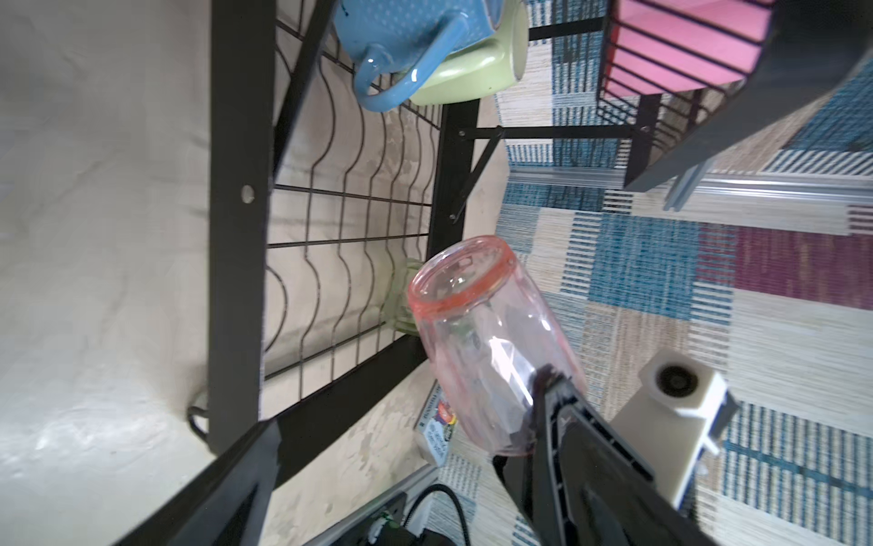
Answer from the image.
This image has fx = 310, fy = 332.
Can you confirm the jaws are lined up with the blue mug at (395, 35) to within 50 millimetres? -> no
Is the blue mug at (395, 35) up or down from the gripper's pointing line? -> up
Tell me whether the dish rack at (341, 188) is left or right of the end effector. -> left
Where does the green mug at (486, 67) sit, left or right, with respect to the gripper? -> right
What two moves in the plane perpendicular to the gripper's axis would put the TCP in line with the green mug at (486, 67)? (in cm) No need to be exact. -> right 5 centimetres, up 11 centimetres
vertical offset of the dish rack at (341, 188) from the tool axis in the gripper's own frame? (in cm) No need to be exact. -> up 3 centimetres
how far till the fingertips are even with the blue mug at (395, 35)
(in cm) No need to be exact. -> 18 centimetres
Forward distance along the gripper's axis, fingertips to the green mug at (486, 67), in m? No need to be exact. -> 0.23 metres
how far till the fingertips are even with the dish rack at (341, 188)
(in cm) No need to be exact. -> 19 centimetres
